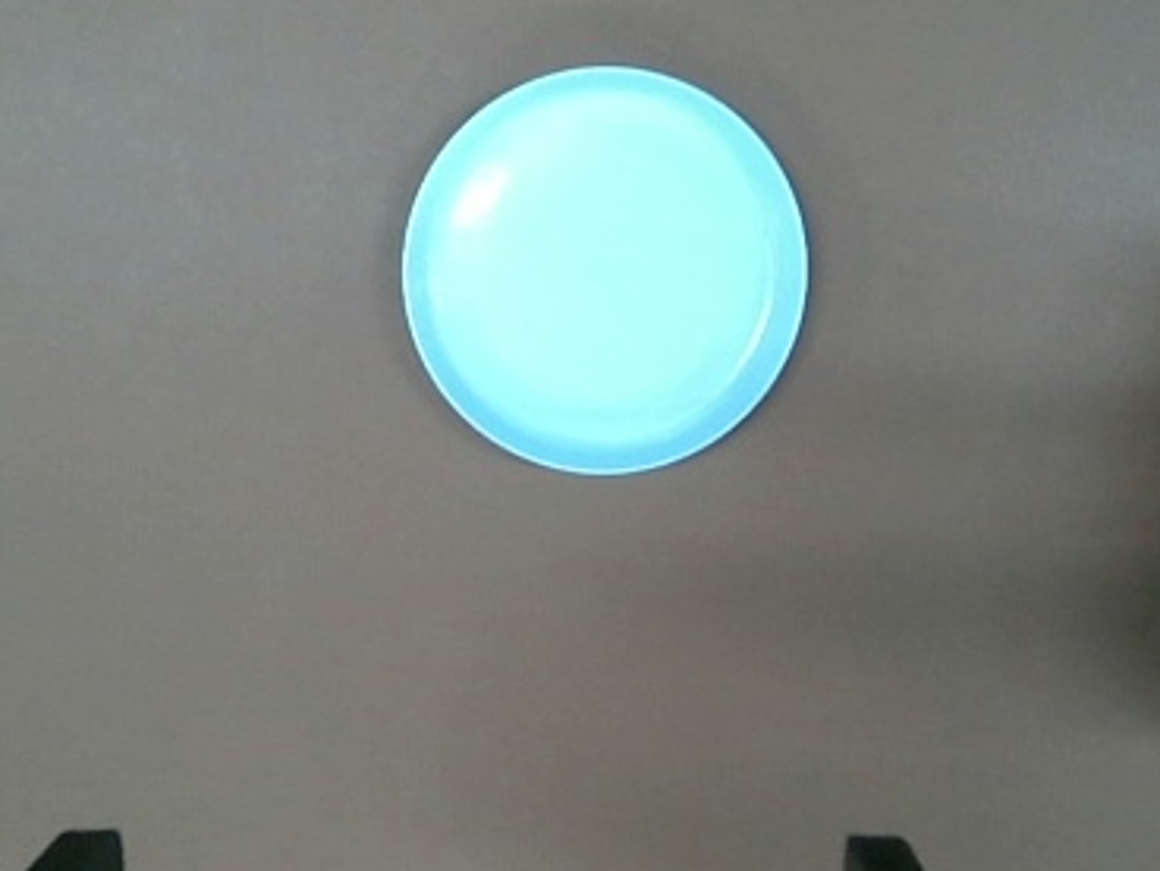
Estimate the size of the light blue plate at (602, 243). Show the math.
Real size ≈ 18.6 cm
Opposite edges: (605, 67), (605, 473)
Size in pixels = 473 - 67 = 406 px
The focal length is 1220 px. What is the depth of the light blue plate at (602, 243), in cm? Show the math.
Distance from the camera = focal length × real size / size in pixels = 1220 × 18.6 / 406 = 55.9 cm
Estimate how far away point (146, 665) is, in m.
0.615
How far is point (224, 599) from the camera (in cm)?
60.9
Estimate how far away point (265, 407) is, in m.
0.594
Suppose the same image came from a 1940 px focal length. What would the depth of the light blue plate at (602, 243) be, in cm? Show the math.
Distance from the camera = focal length × real size / size in pixels = 1940 × 18.6 / 406 = 88.9 cm
